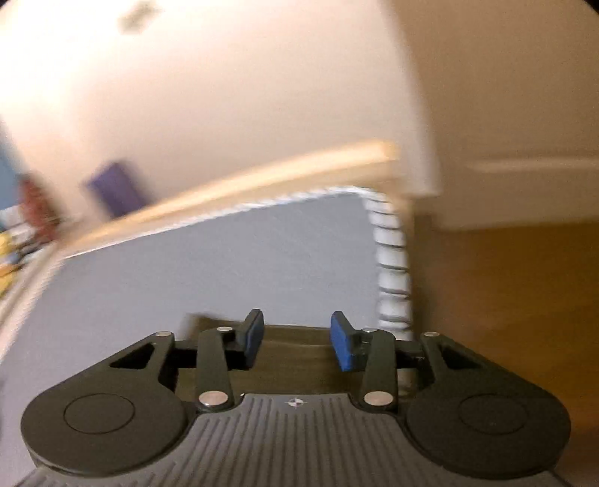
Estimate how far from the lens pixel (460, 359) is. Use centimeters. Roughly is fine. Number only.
7
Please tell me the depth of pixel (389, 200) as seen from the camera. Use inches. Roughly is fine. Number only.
17
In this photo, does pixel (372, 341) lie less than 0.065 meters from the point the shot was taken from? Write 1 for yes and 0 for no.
0
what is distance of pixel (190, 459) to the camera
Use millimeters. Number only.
37
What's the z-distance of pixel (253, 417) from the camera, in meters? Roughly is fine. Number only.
0.05
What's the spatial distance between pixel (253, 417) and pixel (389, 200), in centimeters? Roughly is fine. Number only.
42
